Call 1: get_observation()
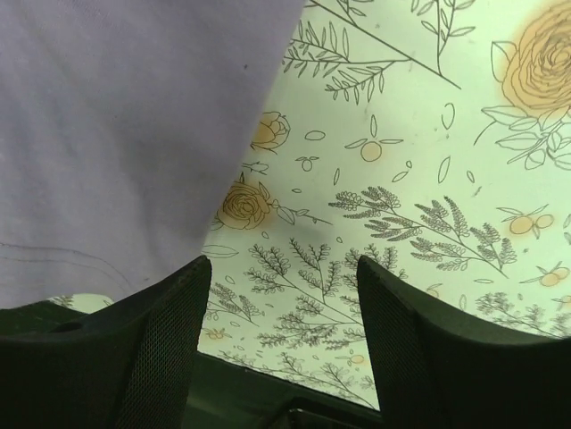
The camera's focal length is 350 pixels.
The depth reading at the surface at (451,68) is 0.133 m.
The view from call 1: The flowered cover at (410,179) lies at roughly 0.159 m from the camera.
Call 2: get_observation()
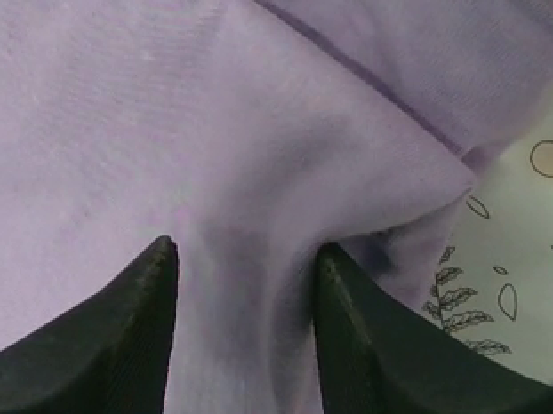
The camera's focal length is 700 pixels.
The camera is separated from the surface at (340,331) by 0.107 m.
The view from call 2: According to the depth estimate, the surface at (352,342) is 0.095 m from the camera.
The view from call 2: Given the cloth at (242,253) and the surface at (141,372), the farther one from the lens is the cloth at (242,253).
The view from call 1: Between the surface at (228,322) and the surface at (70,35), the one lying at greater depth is the surface at (228,322).
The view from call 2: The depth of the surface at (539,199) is 0.154 m.
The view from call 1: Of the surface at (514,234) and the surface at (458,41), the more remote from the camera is the surface at (514,234).
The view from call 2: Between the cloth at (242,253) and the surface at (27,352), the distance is 0.077 m.
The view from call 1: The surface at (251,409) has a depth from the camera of 0.268 m.
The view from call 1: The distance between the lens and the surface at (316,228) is 0.174 m.
